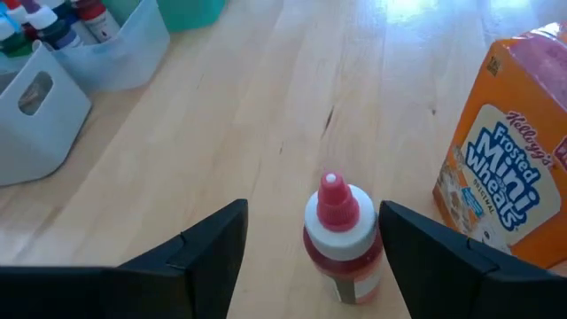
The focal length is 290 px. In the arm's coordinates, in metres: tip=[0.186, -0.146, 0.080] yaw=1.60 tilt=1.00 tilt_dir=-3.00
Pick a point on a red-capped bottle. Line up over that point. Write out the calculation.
Red-capped bottle: at (342, 239)
Where the gripper would land: (312, 212)
Error right in the image ≈ 0.011 m
Error up in the image ≈ -0.011 m
Image right, in the arm's axes = (cos(yaw), sin(yaw)) = (cos(1.60), sin(1.60)) = (-0.029, 1.000)
Image up, in the arm's axes = (-sin(yaw), cos(yaw)) = (-1.000, -0.029)
Move = error right × image right + error up × image up = 0.011 × (-0.029, 1.000) + (-0.011) × (-1.000, -0.029) = (0.011, 0.011) m
New position = tip + move = (0.186, -0.146) + (0.011, 0.011) = (0.197, -0.135) m
Length of the move = √(0.011² + 0.011²) = 0.016 m
Lined up before the move (within 0.02 m)? 0.016 < 0.02, so yes
